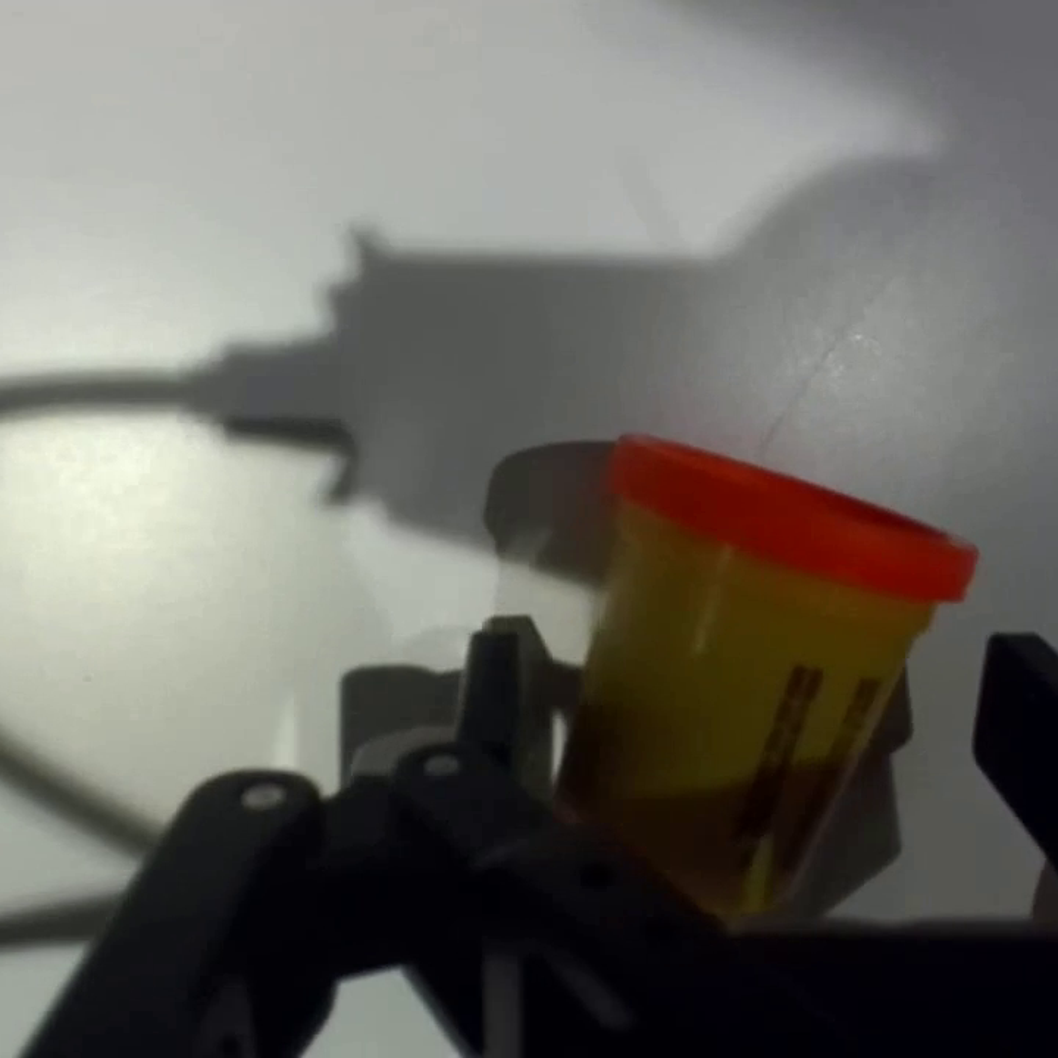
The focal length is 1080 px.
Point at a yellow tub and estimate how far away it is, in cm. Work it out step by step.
Position in the image: (742, 647)
Edge pixels: (601, 596), (869, 746)
Size in pixels = sqrt((869 - 601)**2 + (746 - 596)**2) = 307 px
Physical size ~ 4.0 cm
Distance from the camera = focal length * physical size / size in pixels = 1080 * 4.0 / 307 = 14.1 cm
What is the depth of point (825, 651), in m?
0.130
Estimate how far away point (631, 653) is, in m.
0.139
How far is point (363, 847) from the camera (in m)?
0.113
